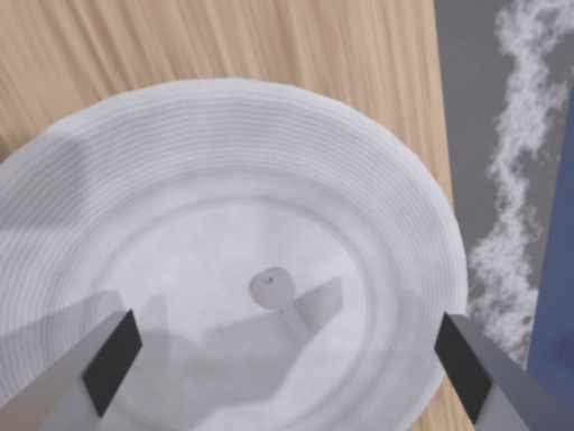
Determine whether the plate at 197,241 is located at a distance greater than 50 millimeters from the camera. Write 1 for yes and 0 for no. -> 1
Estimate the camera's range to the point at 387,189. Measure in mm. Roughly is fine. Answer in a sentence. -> It's 127 millimeters away.
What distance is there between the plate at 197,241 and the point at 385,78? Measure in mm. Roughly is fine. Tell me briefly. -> About 106 millimeters, straight-line.
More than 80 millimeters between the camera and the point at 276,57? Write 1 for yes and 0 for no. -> 1
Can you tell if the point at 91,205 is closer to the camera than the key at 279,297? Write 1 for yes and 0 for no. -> 1
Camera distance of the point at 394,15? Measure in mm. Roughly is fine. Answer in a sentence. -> The depth is 121 millimeters.
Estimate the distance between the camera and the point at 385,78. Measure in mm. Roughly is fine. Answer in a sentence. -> That's 127 millimeters.
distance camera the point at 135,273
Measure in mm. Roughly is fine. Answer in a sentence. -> Its depth is about 126 millimeters.
